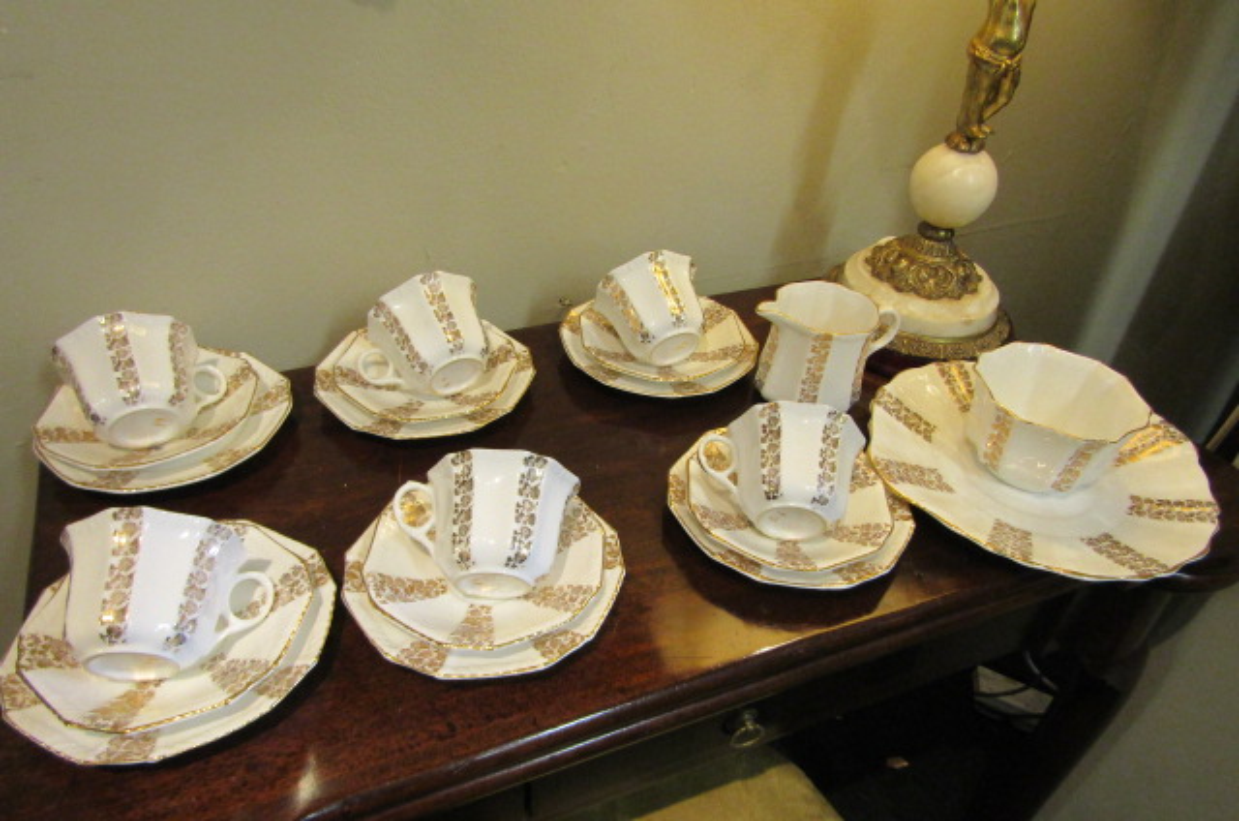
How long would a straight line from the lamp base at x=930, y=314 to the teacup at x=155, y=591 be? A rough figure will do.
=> 23 in.
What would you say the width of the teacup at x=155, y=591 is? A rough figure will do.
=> 4 in.
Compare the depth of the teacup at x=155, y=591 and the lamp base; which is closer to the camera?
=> The teacup.
